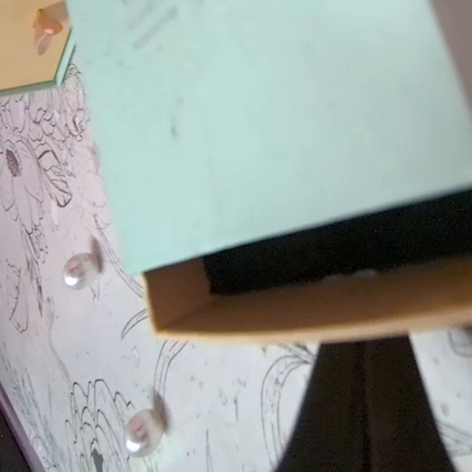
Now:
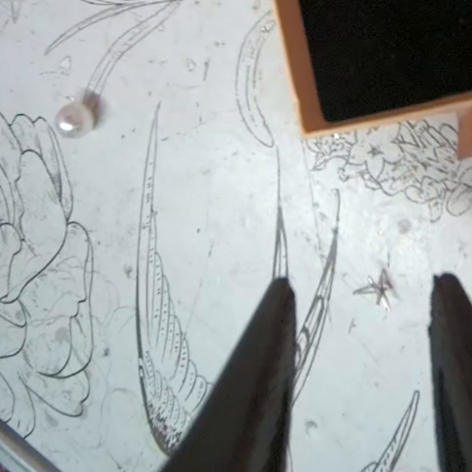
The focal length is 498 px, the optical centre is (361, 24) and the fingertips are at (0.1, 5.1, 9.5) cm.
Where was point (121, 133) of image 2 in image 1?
[185, 450]
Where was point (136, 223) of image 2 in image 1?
out of view
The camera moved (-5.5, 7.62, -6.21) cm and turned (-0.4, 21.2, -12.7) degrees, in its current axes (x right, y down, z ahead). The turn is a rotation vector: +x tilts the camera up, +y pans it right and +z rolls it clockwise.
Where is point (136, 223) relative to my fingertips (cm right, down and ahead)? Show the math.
Same point in image 1: out of view, so can't triangulate
Depth by eye ≈ 19.8 cm
Right of the camera ≈ -9.0 cm
Down from the camera ≈ 7.4 cm
From the fingertips = (right, down, depth) - fingertips = (-9.0, 7.4, 19.8) - (0.1, 5.1, 9.5) = (-9.1, 2.3, 10.3) cm
Would closing now pinch that exact spot? no
